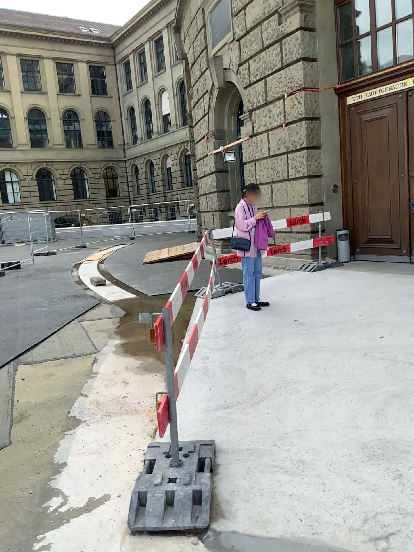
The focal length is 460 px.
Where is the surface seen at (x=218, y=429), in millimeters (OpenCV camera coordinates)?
(67, 1037, 3076)

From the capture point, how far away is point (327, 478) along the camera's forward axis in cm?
246

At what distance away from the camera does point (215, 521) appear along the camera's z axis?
2219mm

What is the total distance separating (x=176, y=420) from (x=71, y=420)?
3.05ft

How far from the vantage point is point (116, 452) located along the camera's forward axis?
9.85ft

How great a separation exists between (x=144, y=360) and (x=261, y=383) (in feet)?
5.23

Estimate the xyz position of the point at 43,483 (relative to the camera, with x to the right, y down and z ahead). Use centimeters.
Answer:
(-97, 123, 272)

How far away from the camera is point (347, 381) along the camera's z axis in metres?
3.61

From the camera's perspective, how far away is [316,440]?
284cm

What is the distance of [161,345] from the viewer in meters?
2.45

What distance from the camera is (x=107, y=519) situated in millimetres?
2318

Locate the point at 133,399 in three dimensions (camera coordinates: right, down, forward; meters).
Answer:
(-0.62, 1.05, 3.87)

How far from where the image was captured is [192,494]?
2.29 m

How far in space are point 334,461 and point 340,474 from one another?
12 cm

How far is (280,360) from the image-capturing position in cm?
418
